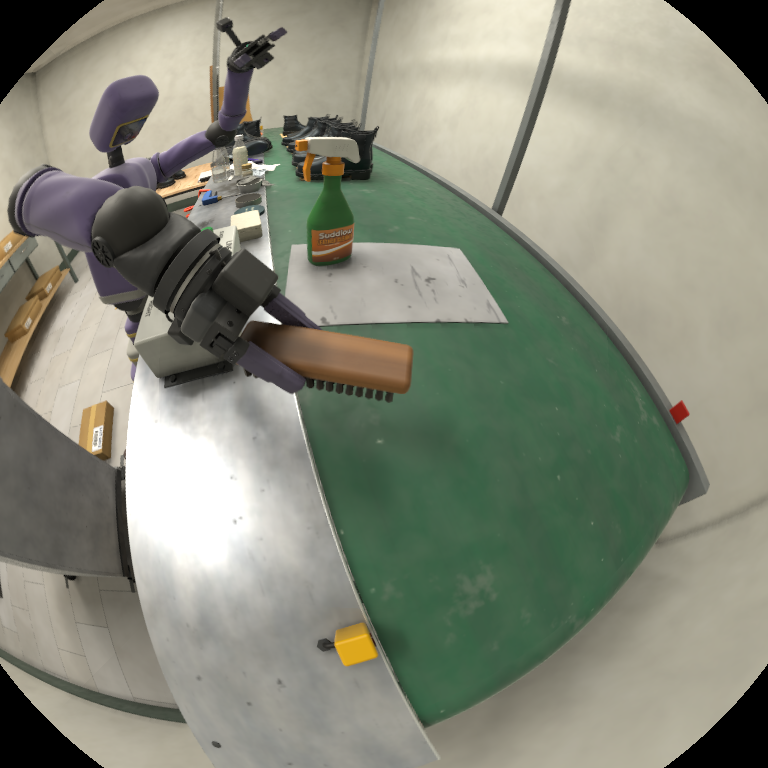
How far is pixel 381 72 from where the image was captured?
154.5cm

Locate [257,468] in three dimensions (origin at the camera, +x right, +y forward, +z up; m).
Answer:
(-0.127, 0.260, -0.085)

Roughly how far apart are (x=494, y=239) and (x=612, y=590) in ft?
2.571

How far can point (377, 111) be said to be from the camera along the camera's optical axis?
188.7 centimetres

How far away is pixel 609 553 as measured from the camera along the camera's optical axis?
243 millimetres

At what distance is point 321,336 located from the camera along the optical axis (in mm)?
229

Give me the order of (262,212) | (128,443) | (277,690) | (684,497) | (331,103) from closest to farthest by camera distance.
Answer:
(277,690), (128,443), (684,497), (262,212), (331,103)

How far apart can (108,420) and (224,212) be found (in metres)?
1.237

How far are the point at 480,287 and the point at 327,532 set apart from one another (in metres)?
0.470

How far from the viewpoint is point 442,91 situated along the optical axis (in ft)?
3.646

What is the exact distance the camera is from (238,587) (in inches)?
7.50

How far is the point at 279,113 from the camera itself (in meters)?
2.024

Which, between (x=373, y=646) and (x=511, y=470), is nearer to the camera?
(x=373, y=646)

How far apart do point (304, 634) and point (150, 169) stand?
0.873 m

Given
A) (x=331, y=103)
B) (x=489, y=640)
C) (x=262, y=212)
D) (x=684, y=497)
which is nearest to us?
(x=489, y=640)

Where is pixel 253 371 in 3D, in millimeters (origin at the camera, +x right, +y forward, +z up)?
(-97, 198, 9)

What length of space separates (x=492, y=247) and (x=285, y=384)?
0.632 m

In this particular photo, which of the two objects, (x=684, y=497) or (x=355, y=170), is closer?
(x=684, y=497)

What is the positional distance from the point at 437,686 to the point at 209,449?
1.105 feet

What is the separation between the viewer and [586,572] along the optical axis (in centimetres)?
23.0

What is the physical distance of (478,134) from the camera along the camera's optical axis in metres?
1.069

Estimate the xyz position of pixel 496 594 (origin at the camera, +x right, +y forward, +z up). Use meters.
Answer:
(0.114, 0.219, -0.213)

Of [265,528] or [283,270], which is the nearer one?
[265,528]
